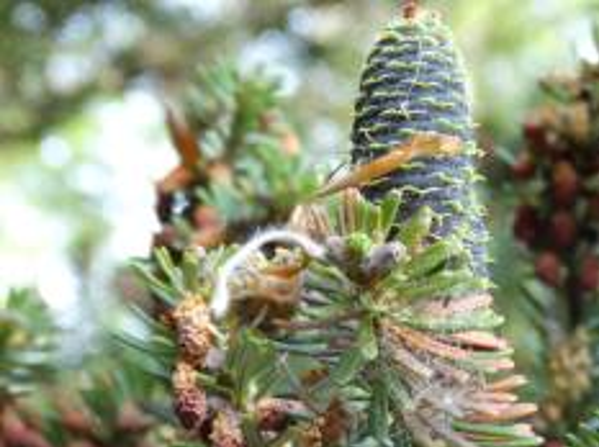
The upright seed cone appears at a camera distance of 24 inches.
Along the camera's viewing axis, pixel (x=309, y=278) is 22 inches out.
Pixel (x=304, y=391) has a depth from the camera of 23 inches.
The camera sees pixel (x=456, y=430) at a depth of 23 inches.
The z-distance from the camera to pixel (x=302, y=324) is 22 inches.
